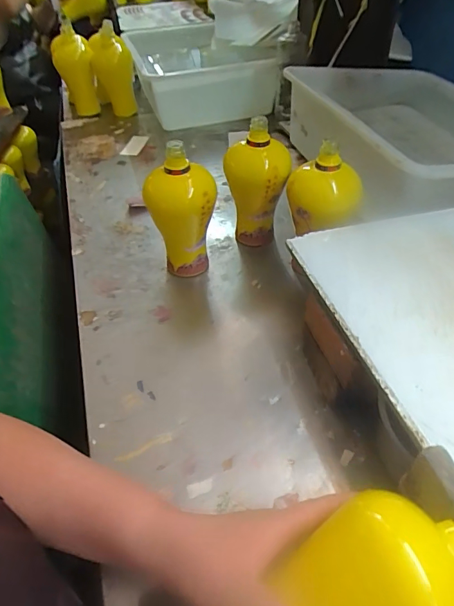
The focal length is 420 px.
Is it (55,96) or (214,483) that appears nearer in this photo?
(214,483)

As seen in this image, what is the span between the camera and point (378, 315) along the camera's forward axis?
0.457 metres

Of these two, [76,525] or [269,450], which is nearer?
[76,525]

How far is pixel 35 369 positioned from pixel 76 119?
2.170 feet

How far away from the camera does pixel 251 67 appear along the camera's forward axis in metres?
0.960

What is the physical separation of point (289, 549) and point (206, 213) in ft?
1.441

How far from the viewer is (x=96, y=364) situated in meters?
0.565

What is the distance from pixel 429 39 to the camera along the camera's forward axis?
101.0 cm

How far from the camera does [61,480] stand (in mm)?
347

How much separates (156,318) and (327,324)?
26.0 cm

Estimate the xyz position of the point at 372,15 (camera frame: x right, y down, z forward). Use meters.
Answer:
(0.325, -0.643, 0.930)

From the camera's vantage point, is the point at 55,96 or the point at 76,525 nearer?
the point at 76,525

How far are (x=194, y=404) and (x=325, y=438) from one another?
0.162 meters

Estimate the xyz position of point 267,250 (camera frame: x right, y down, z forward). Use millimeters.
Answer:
(72, -92, 732)

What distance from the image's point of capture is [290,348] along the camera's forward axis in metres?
0.587

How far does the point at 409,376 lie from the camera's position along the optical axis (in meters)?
0.398

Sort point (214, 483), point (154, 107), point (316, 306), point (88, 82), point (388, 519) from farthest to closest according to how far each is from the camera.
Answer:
point (154, 107), point (88, 82), point (316, 306), point (214, 483), point (388, 519)

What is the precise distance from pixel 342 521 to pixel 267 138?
518 mm

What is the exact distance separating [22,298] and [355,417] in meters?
0.593

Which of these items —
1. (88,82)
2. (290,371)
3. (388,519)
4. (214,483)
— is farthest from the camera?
(88,82)

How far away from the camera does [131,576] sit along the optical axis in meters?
0.393

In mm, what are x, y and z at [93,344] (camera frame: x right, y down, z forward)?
(-188, 58, 586)

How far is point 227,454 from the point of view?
0.468m
